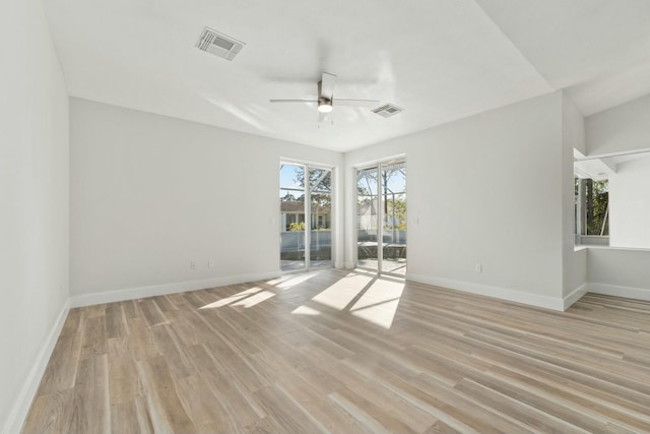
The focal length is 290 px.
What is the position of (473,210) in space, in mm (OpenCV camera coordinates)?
(2421, -99, 4754)

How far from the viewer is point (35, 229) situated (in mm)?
2256

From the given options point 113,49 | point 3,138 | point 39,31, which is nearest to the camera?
point 3,138

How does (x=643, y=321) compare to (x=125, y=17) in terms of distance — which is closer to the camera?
(x=125, y=17)

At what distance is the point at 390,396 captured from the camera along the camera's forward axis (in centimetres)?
195

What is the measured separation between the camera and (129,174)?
14.4 ft

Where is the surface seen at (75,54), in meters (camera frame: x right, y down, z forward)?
(-2.63, -1.71, 3.08)

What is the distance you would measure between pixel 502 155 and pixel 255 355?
171 inches

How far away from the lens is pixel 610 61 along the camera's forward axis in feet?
10.6

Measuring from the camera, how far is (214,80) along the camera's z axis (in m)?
3.60

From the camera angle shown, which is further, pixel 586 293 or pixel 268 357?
pixel 586 293

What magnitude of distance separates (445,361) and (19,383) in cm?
294

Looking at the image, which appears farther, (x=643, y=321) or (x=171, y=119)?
(x=171, y=119)

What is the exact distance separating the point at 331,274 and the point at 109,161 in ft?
14.2

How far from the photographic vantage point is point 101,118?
13.8 ft

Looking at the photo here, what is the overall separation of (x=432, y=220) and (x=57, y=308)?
538cm

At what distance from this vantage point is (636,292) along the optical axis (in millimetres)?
4301

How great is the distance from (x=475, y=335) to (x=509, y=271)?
6.02 ft

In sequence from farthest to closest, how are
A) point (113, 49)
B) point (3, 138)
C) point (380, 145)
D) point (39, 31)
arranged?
1. point (380, 145)
2. point (113, 49)
3. point (39, 31)
4. point (3, 138)

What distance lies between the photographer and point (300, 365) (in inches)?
94.0

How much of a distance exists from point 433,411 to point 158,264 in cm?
435

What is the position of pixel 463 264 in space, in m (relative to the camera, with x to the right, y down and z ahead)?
(2.31, 0.79, 4.86)

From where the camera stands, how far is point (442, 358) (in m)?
2.50
